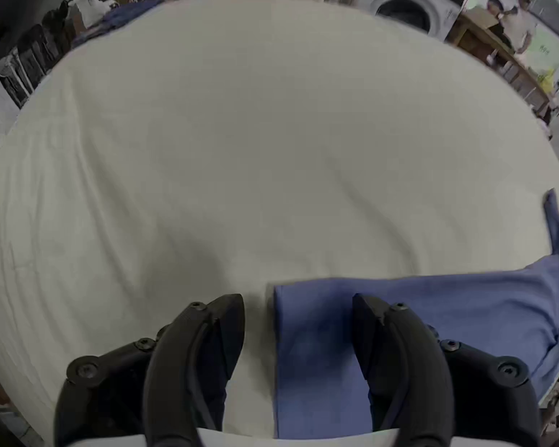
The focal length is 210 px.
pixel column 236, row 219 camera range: 12.8 centimeters
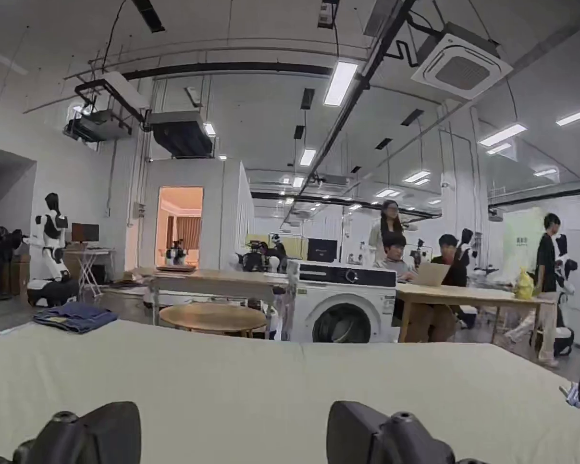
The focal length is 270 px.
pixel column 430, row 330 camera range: 194.2 centimeters
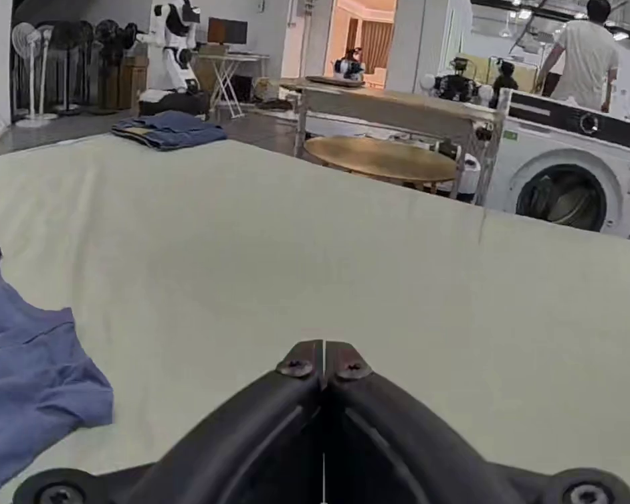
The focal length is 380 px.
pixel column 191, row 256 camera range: 47.7 centimeters
